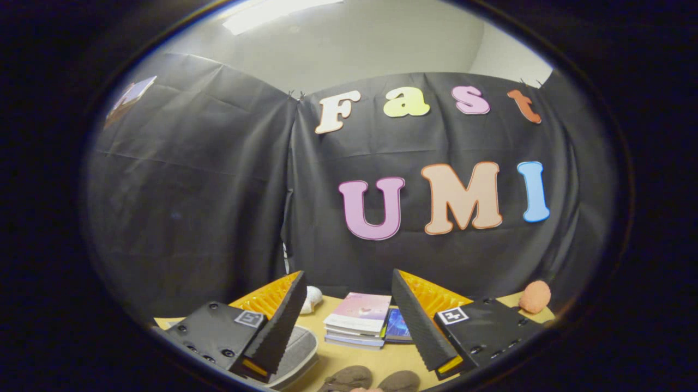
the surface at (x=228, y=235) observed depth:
67 cm
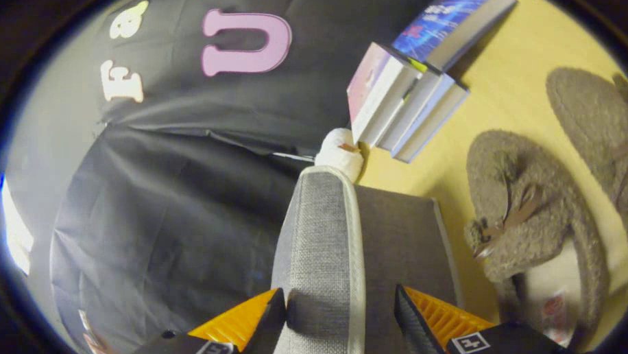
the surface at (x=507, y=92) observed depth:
17 cm
